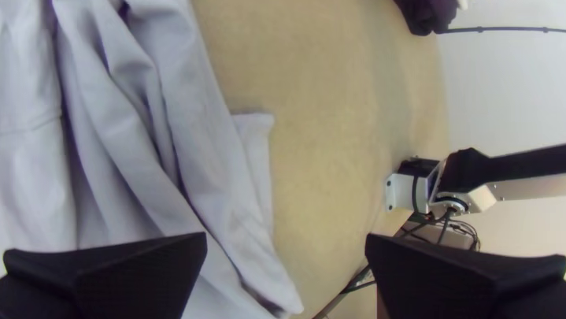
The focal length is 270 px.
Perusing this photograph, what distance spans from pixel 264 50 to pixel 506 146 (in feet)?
4.08

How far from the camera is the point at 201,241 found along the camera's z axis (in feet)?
0.34

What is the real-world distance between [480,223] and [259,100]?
150.6cm

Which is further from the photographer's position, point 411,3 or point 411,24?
point 411,24

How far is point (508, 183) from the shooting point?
0.22 metres

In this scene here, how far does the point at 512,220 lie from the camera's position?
102.9cm

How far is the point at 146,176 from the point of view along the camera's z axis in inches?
5.98

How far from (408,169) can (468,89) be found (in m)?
0.94

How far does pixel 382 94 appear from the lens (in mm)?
339

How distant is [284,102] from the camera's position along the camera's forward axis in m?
0.24

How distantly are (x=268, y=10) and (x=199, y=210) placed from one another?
0.18 m

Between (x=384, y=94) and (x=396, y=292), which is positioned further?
(x=384, y=94)

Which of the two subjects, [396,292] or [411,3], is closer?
[396,292]

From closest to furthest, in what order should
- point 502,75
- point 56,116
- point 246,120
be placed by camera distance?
point 56,116 → point 246,120 → point 502,75

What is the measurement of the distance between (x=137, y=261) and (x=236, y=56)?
181 mm

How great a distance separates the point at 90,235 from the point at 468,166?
0.39 metres

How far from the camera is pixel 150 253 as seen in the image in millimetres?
65

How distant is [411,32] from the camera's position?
0.39 meters

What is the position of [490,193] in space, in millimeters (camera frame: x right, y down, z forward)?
(248, 38, 255)

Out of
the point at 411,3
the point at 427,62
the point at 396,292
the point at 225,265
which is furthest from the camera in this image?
the point at 427,62

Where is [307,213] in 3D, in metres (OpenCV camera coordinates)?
(0.025, 0.055, 0.270)

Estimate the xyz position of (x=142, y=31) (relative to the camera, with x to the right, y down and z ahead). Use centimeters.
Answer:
(-9.4, -8.7, 15.1)

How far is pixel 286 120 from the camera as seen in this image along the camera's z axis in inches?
9.54
